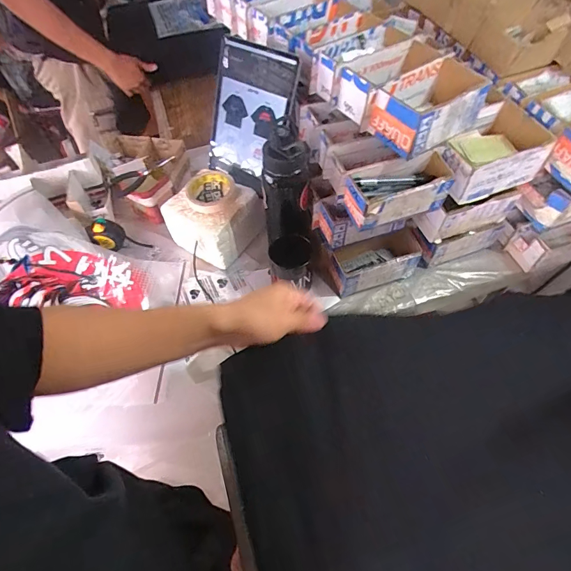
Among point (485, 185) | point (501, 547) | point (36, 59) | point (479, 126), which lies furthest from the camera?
point (36, 59)

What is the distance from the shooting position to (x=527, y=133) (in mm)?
646

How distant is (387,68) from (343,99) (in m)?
0.109

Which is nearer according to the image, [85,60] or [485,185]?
[485,185]

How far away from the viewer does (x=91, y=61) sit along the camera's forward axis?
1.079 metres

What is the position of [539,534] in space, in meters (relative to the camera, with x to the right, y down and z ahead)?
(0.251, 0.246, 0.373)

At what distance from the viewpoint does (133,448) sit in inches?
25.12

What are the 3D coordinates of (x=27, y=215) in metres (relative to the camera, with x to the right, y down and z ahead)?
(-0.518, -0.140, 0.756)

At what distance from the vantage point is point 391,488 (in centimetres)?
44.7

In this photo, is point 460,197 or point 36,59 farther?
point 36,59

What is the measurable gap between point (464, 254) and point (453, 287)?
0.259ft

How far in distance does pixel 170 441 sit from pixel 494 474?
0.502 m

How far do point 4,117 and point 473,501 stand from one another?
2.882 m

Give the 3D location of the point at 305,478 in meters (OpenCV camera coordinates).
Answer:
(0.025, 0.244, 0.478)

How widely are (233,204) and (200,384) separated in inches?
13.15

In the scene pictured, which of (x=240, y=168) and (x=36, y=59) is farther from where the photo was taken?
(x=36, y=59)

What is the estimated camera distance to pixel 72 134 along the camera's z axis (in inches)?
51.15

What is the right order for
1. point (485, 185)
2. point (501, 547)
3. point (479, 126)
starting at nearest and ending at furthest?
point (501, 547) → point (485, 185) → point (479, 126)

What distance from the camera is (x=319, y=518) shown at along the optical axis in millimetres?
451

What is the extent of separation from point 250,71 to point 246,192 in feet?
0.702

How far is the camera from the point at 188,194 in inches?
28.60

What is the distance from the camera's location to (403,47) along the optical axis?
630 millimetres

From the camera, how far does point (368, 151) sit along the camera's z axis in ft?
2.069
